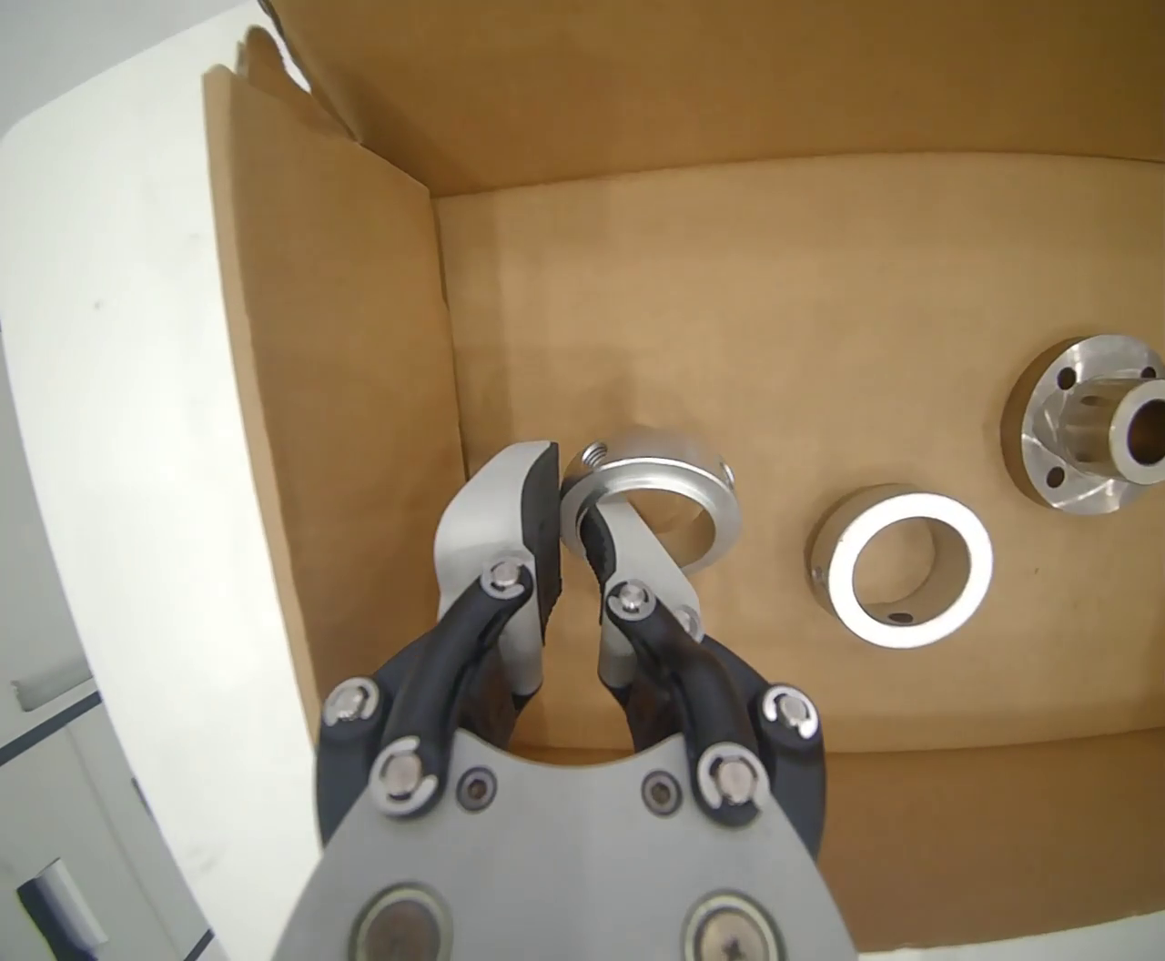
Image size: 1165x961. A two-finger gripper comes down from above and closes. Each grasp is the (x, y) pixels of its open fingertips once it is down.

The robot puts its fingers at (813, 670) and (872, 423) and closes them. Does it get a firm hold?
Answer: Yes

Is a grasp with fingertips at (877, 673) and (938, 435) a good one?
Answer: Yes

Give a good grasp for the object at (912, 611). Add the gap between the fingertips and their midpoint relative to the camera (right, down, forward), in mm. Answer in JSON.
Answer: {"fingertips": [[822, 644], [960, 466]], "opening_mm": 72, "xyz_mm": [104, 24, 137]}

